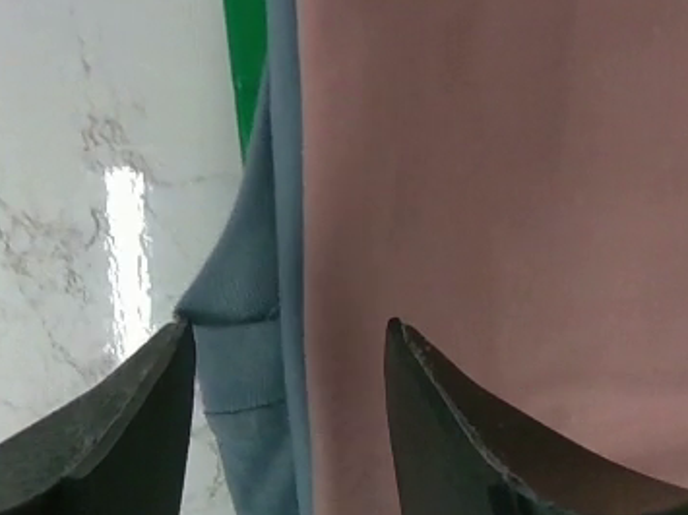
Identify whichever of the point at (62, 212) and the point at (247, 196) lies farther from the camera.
the point at (62, 212)
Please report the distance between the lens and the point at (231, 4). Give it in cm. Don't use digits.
sixteen centimetres
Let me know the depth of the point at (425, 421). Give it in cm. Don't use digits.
ten centimetres
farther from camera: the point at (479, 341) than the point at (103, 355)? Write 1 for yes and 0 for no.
0
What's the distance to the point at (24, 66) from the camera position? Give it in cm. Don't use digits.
twenty-three centimetres
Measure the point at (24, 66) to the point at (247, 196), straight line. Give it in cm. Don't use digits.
twelve centimetres
